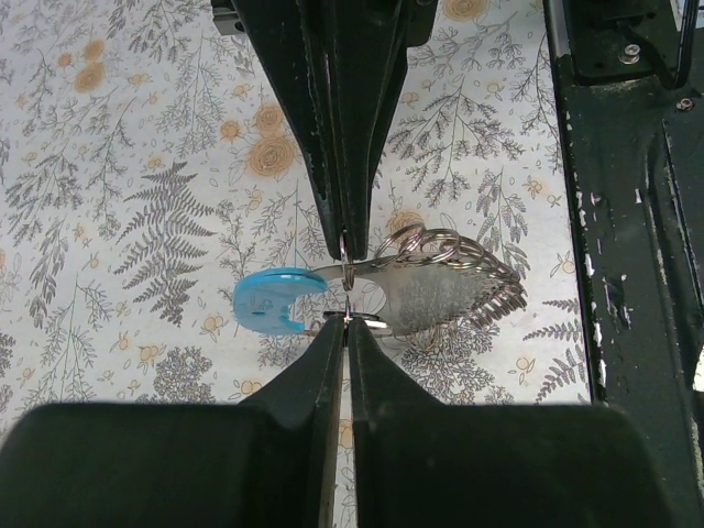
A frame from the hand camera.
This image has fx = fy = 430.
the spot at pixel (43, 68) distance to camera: 19.5 inches
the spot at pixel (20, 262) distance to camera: 16.0 inches
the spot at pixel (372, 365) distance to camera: 3.8 inches
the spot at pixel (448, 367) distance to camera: 11.2 inches
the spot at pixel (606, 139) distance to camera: 12.1 inches
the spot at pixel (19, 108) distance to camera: 18.9 inches
